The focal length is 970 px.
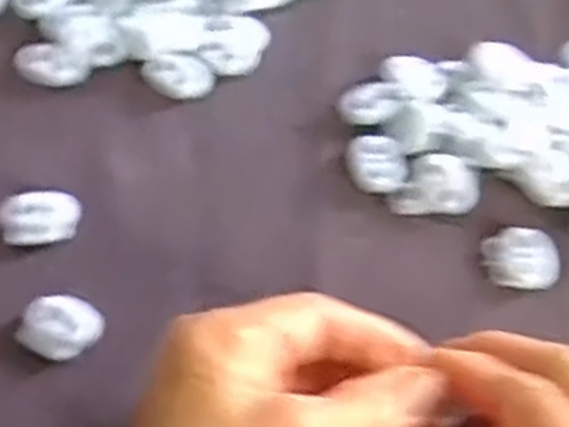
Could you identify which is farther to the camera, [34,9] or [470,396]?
[34,9]

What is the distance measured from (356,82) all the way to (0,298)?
0.15 metres

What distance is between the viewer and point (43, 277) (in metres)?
0.34

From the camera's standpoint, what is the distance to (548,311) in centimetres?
33.6

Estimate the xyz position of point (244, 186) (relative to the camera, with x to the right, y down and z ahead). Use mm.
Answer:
(-15, -10, 355)

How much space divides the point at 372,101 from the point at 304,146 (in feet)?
0.10

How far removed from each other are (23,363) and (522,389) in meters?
0.17

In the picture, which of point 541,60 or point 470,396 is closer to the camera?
point 470,396

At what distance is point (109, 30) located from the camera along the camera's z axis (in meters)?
0.38

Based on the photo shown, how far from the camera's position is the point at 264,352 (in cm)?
27.5

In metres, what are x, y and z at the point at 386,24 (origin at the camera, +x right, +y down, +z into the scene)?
(0.041, -0.075, 0.382)

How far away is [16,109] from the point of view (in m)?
0.37

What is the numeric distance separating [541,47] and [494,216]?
0.242 feet

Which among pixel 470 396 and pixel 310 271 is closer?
pixel 470 396

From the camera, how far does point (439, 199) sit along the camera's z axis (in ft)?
1.15

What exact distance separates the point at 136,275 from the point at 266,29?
11.1 cm

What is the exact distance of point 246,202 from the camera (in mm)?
354

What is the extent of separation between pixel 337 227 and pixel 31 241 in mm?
109

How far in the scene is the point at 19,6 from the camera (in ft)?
1.27

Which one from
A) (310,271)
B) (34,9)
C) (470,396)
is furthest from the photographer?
(34,9)

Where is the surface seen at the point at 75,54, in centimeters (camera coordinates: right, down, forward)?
(-8.0, -6.1, 37.5)

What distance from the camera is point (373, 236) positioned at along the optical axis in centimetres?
35.0

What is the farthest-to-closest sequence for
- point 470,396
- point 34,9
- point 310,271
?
point 34,9 > point 310,271 > point 470,396
